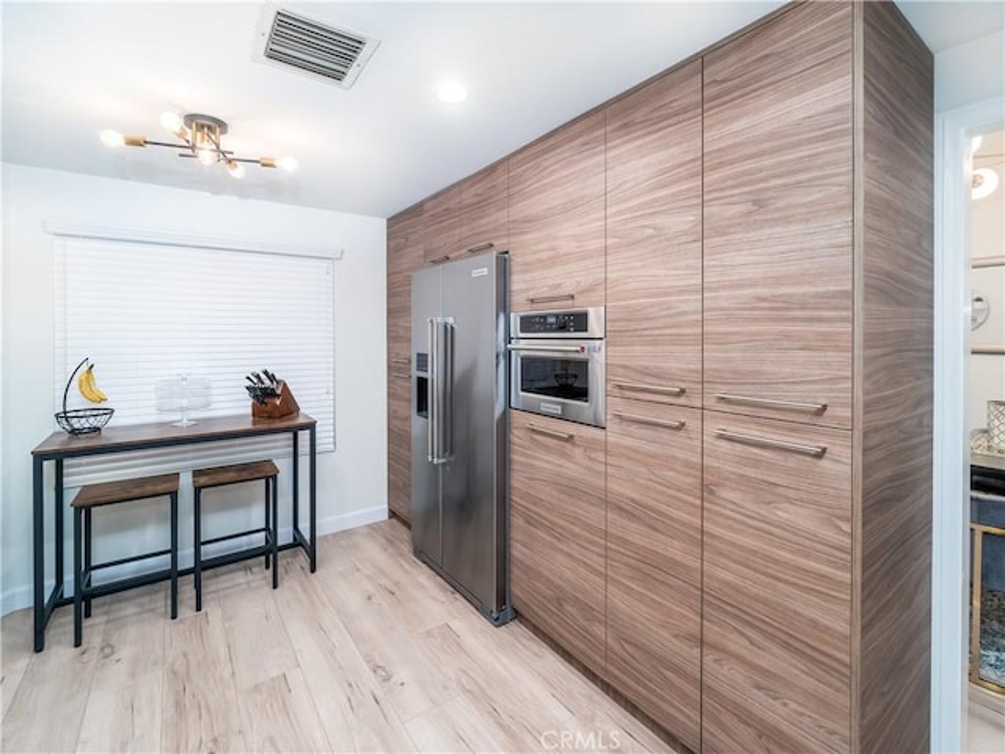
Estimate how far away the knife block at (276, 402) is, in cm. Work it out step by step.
Endpoints: (251, 407), (299, 407)
Physical span ≈ 31.1 cm
Apparent span = 299 - 251 = 48 px
Focal length ≈ 470 px
Distance = focal length · physical span / apparent span = 470 · 31.1 / 48 = 304.5 cm
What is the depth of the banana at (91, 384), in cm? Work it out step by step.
Endpoints: (87, 364), (104, 403)
Physical span ≈ 23.3 cm
Apparent span = √((104 - 87)² + (403 - 364)²) = 43 px
Distance = focal length · physical span / apparent span = 470 · 23.3 / 43 = 254.7 cm
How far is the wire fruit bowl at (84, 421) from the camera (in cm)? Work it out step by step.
Endpoints: (55, 419), (114, 413)
Physical span ≈ 31.5 cm
Apparent span = √((114 - 55)² + (419 - 413)²) = 59 px
Distance = focal length · physical span / apparent span = 470 · 31.5 / 59 = 250.9 cm
